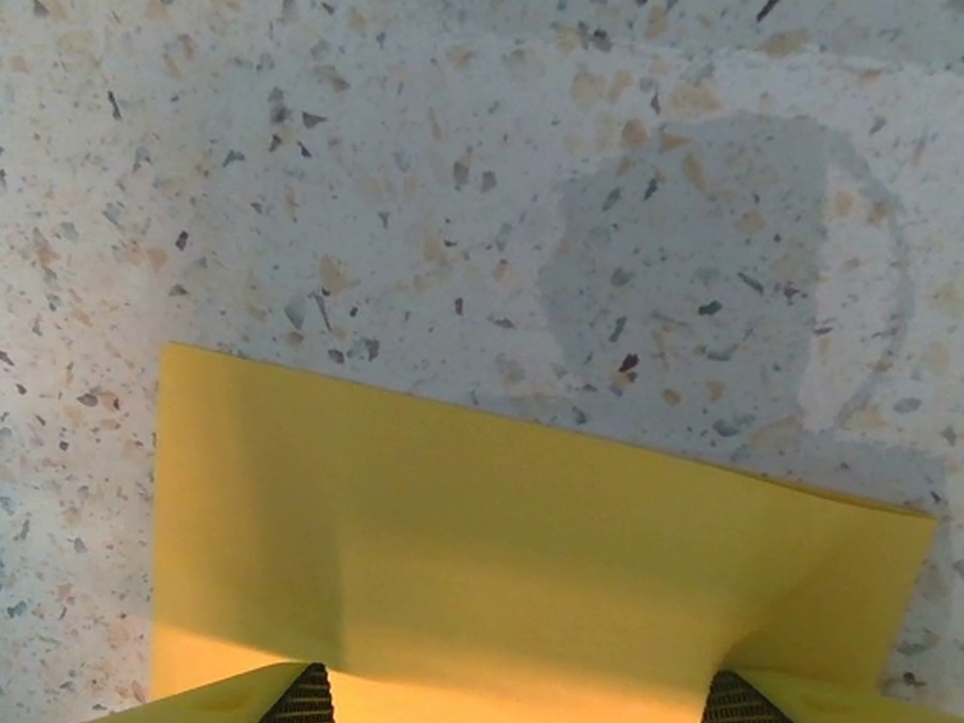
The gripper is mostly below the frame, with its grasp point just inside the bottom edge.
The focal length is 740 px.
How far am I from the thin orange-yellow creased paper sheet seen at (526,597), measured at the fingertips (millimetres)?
13 mm.
